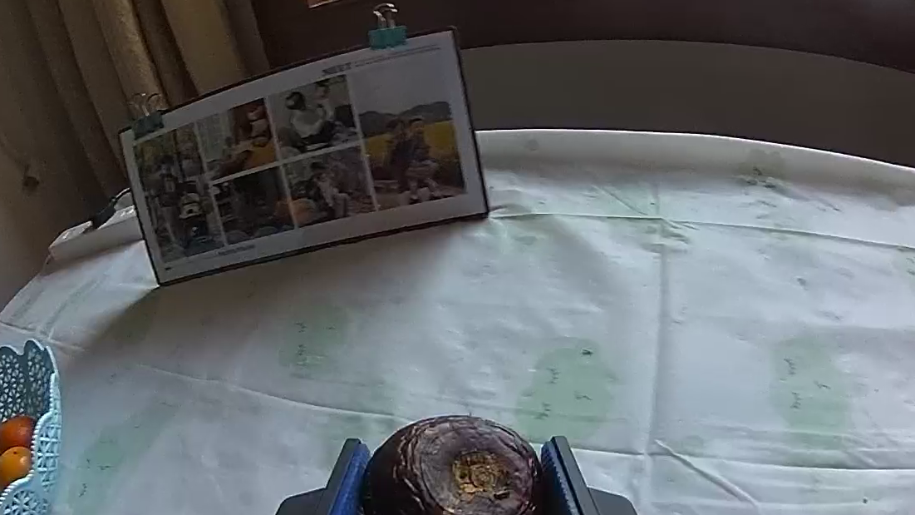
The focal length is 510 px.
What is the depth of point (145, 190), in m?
0.366
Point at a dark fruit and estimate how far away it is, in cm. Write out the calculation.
Position in the image: (455, 496)
Endpoints: (365, 514), (544, 481)
Apparent size = √((544 − 365)² + (514 − 481)²) = 182 px
Physical size ≈ 3.8 cm
Distance from the camera = focal length × physical size / apparent size = 510 × 3.8 / 182 = 10.6 cm
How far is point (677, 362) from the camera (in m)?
0.235
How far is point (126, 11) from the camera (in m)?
0.564
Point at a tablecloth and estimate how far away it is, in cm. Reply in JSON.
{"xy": [793, 372], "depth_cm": 21.2}
